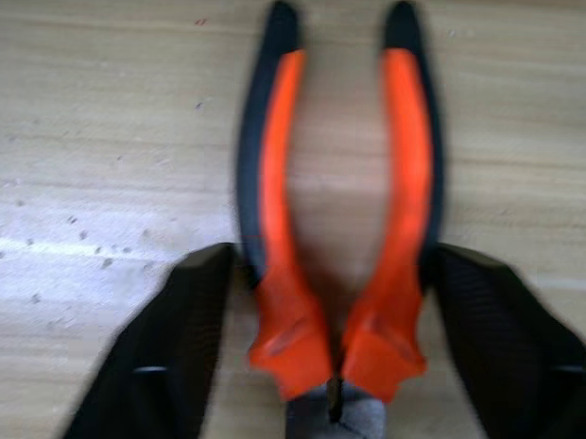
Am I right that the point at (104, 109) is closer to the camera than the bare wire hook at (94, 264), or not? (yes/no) No bare wire hook in view
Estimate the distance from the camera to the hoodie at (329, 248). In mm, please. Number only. Not in view
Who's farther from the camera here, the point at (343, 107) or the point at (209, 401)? point at (343, 107)
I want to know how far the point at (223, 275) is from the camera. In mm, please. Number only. 91
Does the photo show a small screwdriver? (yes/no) No
